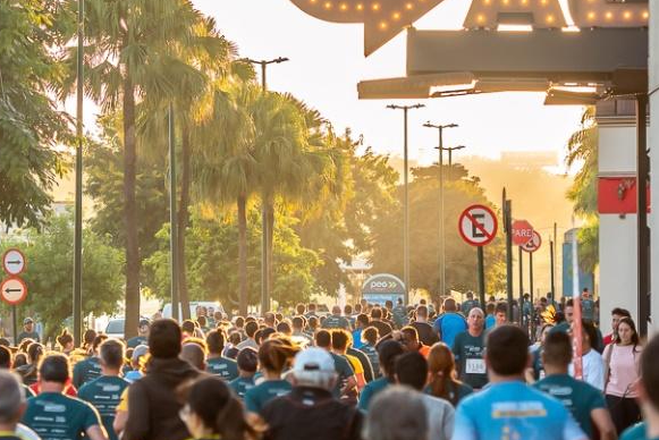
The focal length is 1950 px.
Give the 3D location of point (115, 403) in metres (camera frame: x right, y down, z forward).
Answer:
(-1.57, 1.34, 14.22)

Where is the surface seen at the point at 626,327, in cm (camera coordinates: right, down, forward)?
(291, 105, 1903)

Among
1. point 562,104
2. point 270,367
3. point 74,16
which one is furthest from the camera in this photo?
point 74,16

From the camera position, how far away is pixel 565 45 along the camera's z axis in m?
27.6

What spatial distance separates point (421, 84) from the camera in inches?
1108

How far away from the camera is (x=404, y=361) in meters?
10.8

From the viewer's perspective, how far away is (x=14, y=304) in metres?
42.4

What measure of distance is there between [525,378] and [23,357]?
11.8 metres

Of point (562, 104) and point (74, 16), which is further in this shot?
point (74, 16)

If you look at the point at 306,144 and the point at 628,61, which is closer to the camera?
the point at 628,61

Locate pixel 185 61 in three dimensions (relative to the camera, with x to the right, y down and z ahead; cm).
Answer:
(-389, -427, 5255)

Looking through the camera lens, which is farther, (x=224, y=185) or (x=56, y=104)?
(x=224, y=185)

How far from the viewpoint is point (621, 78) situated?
2807cm

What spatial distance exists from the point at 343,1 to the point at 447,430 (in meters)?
16.0

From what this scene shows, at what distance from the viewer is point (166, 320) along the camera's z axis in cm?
1194

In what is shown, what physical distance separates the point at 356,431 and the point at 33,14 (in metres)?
31.8

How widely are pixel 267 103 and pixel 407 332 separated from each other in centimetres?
5246

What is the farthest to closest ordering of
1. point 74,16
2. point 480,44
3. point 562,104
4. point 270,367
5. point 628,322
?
point 74,16
point 562,104
point 480,44
point 628,322
point 270,367

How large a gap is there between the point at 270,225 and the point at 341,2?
50683 millimetres

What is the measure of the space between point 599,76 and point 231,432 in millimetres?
20631

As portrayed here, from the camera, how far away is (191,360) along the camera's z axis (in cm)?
1463

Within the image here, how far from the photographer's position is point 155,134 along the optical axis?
57234mm

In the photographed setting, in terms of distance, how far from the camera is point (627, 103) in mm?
42919
